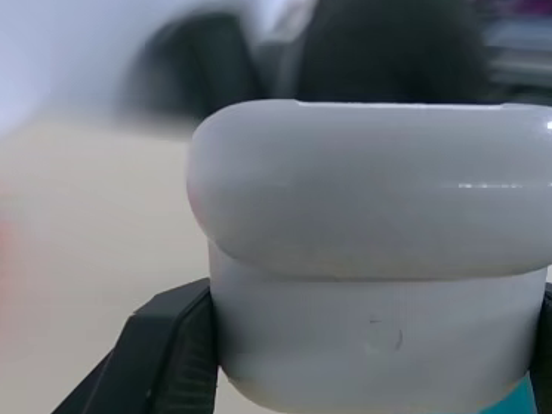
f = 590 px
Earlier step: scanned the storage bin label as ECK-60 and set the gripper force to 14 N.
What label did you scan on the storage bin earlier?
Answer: ECK-60
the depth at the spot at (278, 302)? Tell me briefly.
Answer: Somewhere near 8.5 centimeters.
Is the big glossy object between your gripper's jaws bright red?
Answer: No, it's white.
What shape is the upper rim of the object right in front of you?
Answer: Thick, wide and rounded.
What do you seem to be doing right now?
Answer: You seem to be gripping a white, cup-like object, perhaps to move it.
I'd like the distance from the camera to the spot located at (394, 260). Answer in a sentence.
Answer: Its depth is about 7.6 centimeters.
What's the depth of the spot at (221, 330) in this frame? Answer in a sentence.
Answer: I'd say 9.2 centimeters.
